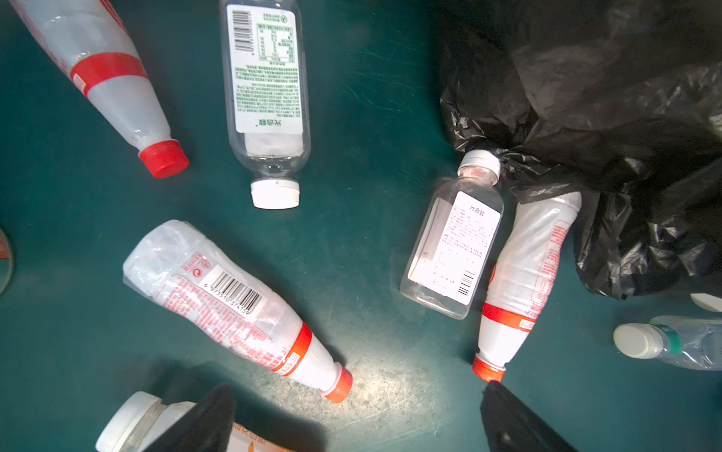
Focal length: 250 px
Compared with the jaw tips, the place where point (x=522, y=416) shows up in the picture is lower.
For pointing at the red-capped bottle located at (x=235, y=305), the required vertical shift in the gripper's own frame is down.
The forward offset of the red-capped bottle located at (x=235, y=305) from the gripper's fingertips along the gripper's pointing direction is 90 millimeters.
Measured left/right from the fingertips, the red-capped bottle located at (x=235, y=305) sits 90 millimeters to the left.
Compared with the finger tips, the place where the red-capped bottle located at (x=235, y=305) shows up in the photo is higher.
